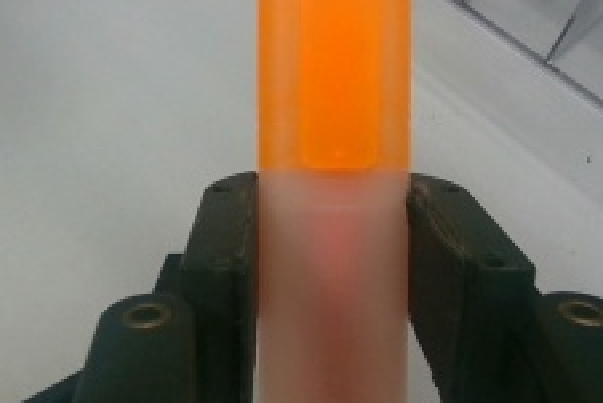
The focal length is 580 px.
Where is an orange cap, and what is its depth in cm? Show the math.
Pixel: (332, 1)
Edges: (260, 65), (409, 65)
Span in the image = 409 - 260 = 149 px
Actual span: about 2.2 cm
Distance from the camera = focal length * actual span / span in the image = 580 * 2.2 / 149 = 8.6 cm
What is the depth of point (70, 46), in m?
0.23
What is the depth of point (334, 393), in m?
0.09
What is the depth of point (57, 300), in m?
0.18
